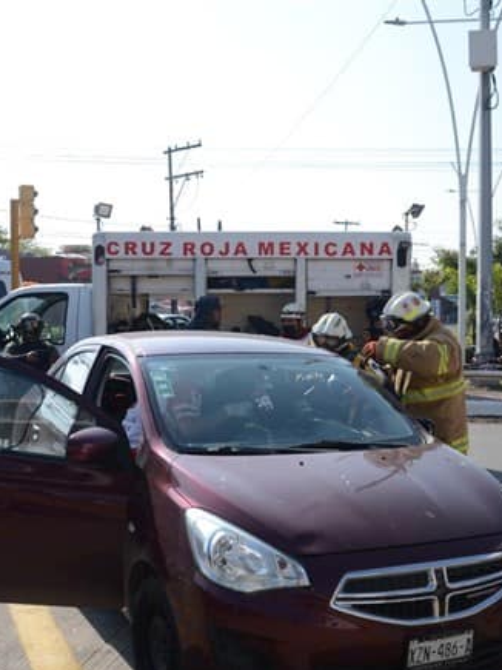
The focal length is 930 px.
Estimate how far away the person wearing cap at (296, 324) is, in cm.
883.6
